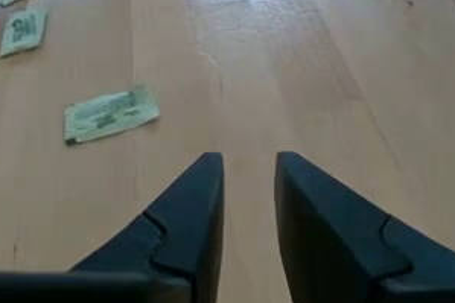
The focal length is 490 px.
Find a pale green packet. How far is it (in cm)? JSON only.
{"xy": [120, 110], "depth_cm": 32.3}
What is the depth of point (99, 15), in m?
0.41
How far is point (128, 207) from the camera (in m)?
0.27
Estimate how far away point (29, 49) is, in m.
0.39
